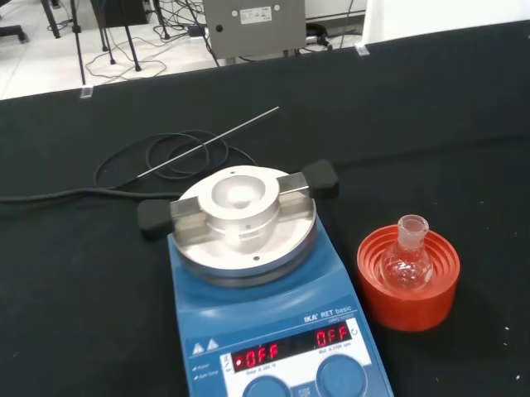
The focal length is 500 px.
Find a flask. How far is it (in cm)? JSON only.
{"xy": [407, 260], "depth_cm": 46.9}
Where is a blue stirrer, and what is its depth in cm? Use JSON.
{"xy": [265, 322], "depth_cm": 43.8}
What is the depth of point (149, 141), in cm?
76.1
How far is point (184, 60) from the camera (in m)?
2.607
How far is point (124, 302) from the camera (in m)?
0.536
